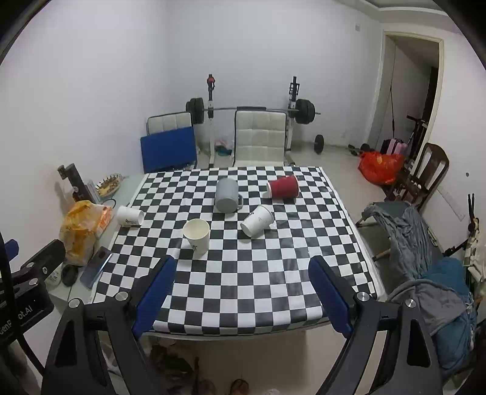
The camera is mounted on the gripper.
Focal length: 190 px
Edge to edge, how wide is the grey mug in centimeters? Number only.
9.7

What is the distance between the camera and the checkered tablecloth in centimeters? Number only.
52.4

the white paper cup at <197, 235> or the red paper cup at <283, 187> nearer to camera
white paper cup

